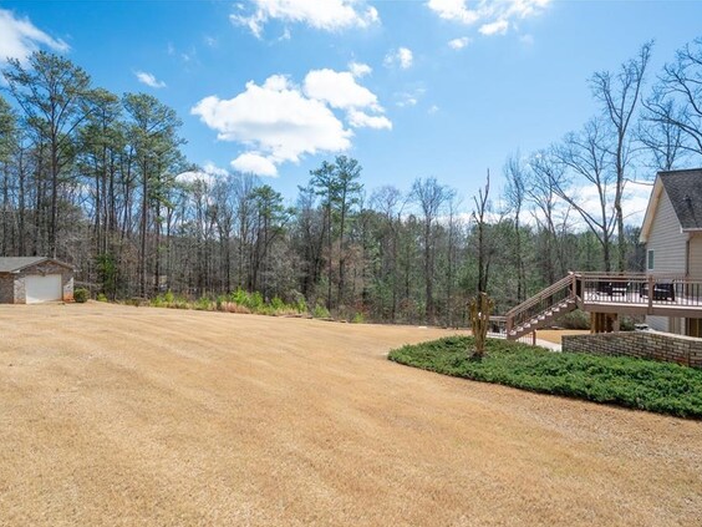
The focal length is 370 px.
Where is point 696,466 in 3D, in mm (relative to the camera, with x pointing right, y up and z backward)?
(3880, -2285, -4278)

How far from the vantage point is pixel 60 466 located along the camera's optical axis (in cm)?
348

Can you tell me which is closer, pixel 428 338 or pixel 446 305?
pixel 428 338

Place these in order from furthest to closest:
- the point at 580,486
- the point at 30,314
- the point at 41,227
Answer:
the point at 41,227 > the point at 30,314 > the point at 580,486

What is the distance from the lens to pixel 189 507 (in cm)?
308

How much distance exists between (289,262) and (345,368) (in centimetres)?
2418

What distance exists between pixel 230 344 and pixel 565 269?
2876 centimetres

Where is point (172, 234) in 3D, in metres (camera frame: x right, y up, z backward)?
(-17.21, 2.74, -34.54)

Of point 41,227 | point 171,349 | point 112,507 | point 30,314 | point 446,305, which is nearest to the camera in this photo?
point 112,507

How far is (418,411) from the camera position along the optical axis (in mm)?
5613

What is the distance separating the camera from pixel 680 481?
3.95m

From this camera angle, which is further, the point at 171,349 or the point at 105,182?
the point at 105,182

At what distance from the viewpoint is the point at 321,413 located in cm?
528

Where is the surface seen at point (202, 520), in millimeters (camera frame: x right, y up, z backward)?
(-1216, -2096, -2936)

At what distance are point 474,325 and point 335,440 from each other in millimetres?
6157

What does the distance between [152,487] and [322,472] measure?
1.60 m

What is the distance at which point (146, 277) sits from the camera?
26.6 metres

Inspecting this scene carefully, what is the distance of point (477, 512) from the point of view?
3269 millimetres

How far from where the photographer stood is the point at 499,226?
95.9 feet

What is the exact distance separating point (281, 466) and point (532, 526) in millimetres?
2338

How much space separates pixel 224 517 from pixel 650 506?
12.6ft

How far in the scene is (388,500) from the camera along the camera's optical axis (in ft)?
11.0

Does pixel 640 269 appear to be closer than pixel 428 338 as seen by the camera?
No
